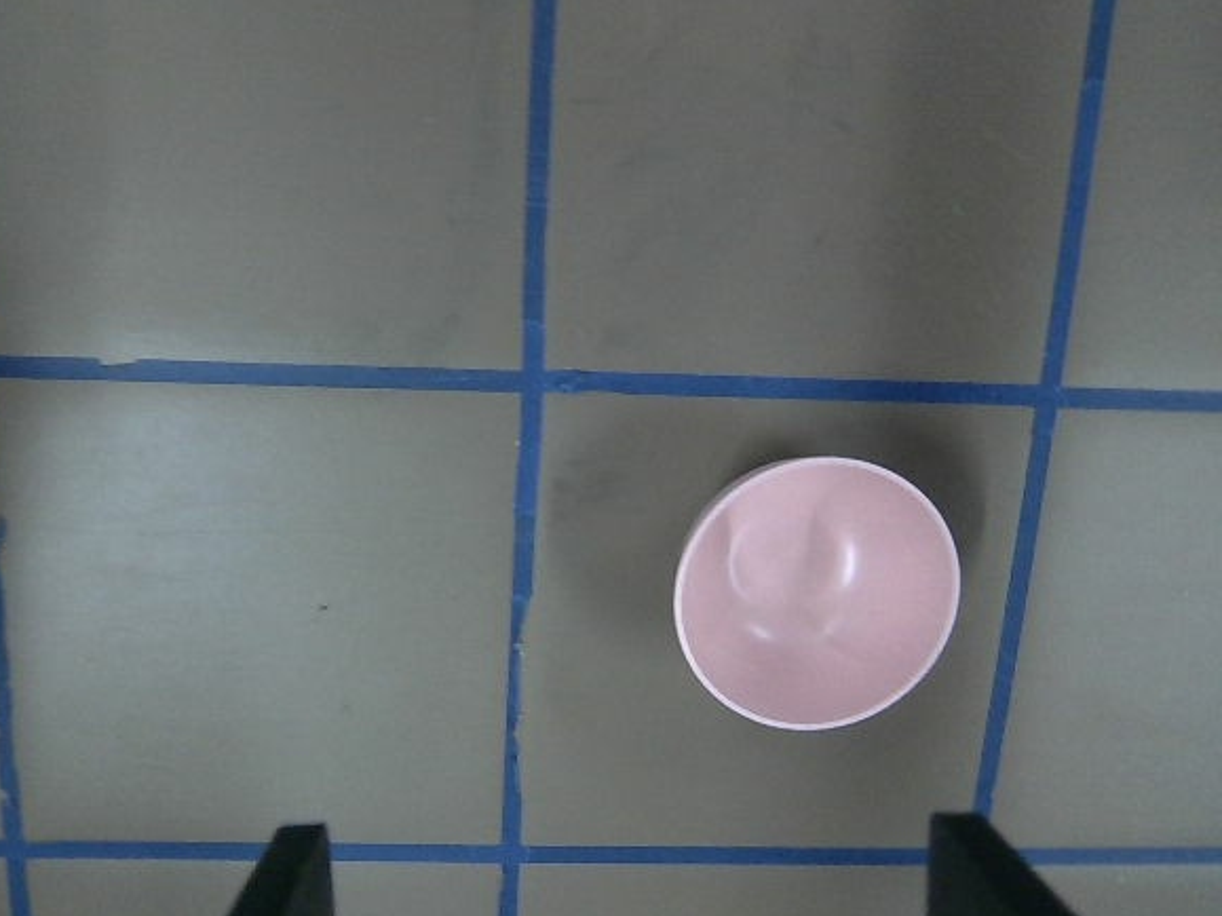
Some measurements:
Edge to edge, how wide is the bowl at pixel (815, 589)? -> roughly 12 cm
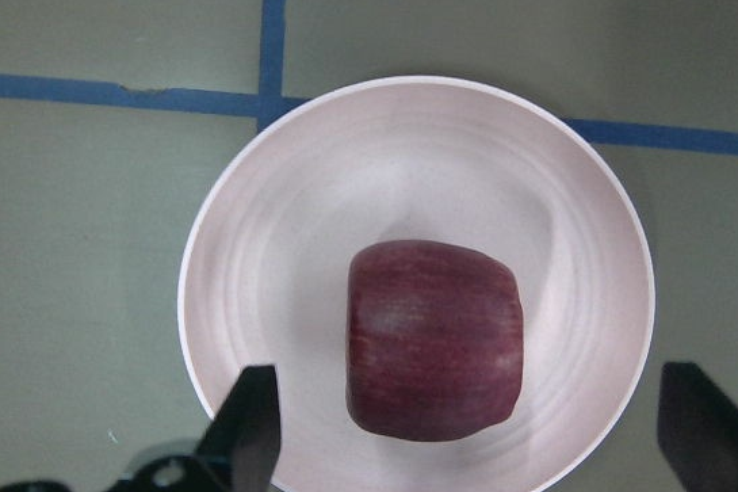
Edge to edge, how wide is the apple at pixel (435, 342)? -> roughly 6 cm
